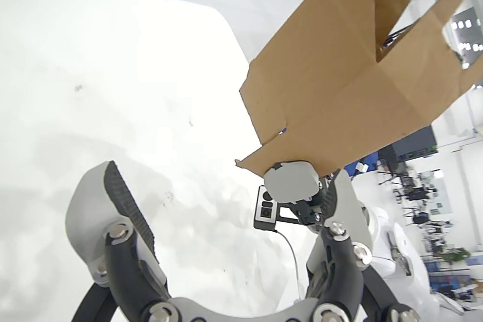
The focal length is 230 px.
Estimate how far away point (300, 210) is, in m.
0.26
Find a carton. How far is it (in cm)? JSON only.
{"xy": [352, 71], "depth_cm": 14.4}
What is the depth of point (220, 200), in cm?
37.8
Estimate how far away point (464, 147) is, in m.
5.85
